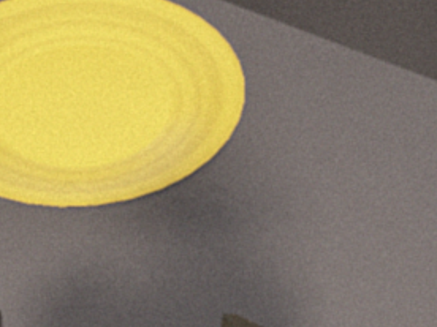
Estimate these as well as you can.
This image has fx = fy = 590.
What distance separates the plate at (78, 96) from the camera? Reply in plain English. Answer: In camera coordinates, the plate at (78, 96) has a depth of 38.8 cm.
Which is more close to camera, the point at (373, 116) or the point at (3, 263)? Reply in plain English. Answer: From the camera's viewpoint, the closer of the point at (373, 116) and the point at (3, 263) is the point at (3, 263).
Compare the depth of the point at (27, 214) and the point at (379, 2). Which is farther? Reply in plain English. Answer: Of the point at (27, 214) and the point at (379, 2), the more remote from the camera is the point at (379, 2).
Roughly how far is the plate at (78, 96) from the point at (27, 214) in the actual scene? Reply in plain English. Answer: The point at (27, 214) lies at a distance from the plate at (78, 96) of about 9.8 cm.
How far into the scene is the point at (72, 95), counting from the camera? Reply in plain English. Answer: The camera sees the point at (72, 95) at a depth of 38.8 cm.
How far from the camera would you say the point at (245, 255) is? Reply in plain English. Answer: Measured from the camera, the point at (245, 255) is 32.6 cm away.
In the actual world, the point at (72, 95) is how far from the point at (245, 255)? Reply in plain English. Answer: The distance separating the point at (72, 95) and the point at (245, 255) is roughly 16.0 cm.
